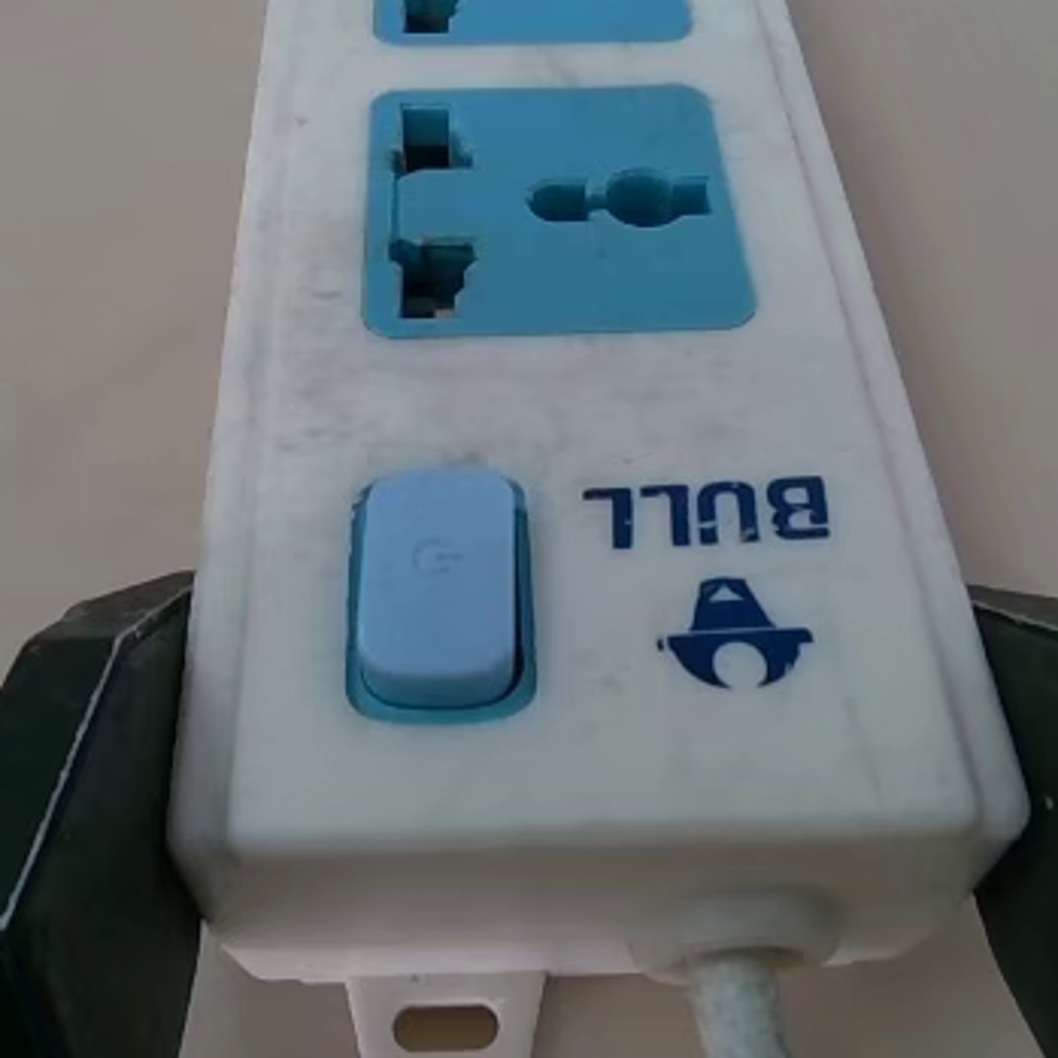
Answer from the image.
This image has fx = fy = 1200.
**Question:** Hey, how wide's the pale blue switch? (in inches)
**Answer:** approximately 0.5 inches

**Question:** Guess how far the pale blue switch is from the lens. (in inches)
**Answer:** approximately 3.1 inches

